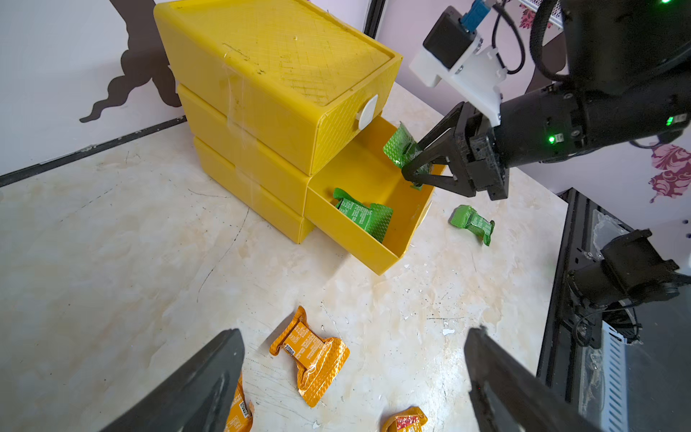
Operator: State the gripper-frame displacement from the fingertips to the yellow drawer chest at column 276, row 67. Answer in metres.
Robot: 0.067 metres left, 0.095 metres up, 0.196 metres forward
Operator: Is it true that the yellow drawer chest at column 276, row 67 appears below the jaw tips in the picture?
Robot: no
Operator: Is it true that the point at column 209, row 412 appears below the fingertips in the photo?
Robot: yes
